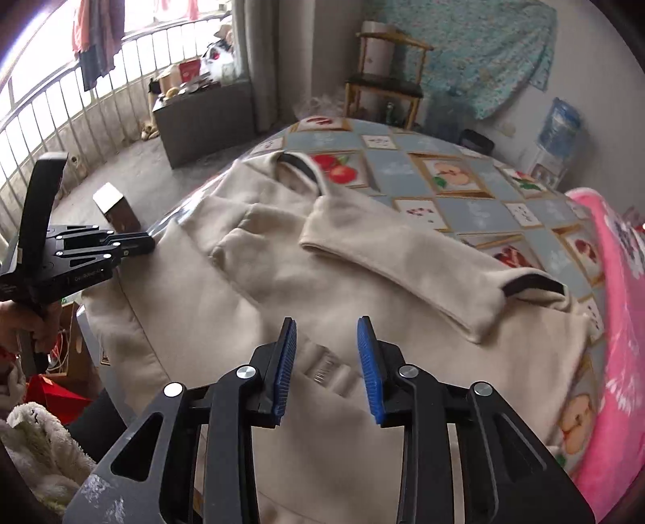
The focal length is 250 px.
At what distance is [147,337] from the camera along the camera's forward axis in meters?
0.164

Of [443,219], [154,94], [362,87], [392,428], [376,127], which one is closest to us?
[392,428]

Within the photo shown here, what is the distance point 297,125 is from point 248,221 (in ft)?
1.113

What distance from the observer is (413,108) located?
1.008 meters

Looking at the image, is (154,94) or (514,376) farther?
(154,94)

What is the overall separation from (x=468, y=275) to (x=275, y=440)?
198mm

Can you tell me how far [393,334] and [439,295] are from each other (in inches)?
1.91

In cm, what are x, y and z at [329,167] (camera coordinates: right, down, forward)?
(0.1, -14.3, 34.9)

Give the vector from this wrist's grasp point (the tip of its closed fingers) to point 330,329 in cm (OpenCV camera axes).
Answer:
(0.0, 1.4, 6.0)

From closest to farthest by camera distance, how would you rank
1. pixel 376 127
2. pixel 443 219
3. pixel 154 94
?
pixel 443 219 < pixel 376 127 < pixel 154 94

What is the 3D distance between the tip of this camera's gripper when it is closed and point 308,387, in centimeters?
4.7

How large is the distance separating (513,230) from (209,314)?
39.1 cm

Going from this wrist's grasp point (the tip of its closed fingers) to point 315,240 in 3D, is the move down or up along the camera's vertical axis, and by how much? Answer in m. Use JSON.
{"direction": "up", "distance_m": 0.057}

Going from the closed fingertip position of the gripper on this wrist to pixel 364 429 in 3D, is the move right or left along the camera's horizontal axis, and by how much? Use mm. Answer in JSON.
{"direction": "right", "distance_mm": 21}

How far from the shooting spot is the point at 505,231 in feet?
0.943

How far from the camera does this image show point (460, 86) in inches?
46.79

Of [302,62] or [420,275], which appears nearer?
[420,275]

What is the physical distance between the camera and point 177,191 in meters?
1.043

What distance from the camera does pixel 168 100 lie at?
0.883 m

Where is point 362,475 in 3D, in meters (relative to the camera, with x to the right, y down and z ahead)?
(0.021, 0.136, 0.115)

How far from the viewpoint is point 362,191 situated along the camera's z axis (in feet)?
1.036

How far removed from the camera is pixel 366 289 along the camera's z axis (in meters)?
0.211

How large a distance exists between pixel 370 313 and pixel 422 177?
25.7 centimetres

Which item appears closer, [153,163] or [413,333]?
[413,333]

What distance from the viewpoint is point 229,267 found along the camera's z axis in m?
0.206

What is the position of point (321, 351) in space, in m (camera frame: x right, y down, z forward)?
(-0.006, 0.061, 0.166)

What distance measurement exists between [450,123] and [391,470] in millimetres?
1770
